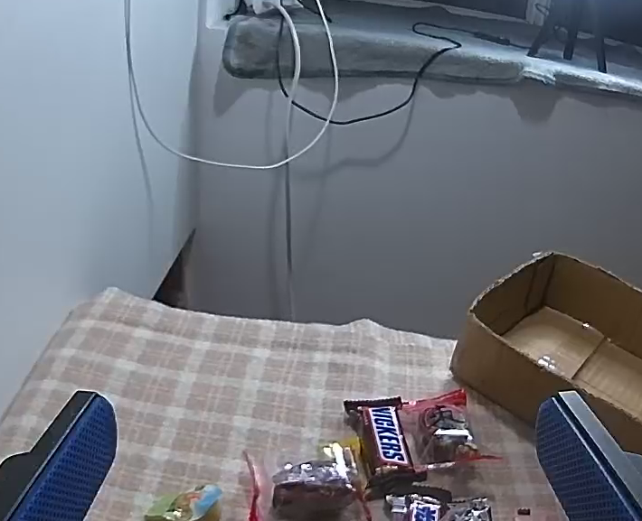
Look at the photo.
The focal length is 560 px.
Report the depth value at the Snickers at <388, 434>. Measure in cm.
35

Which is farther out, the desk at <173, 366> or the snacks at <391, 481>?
desk

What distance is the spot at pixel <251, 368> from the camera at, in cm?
42

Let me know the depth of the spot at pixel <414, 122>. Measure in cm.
78

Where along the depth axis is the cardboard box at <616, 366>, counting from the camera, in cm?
45

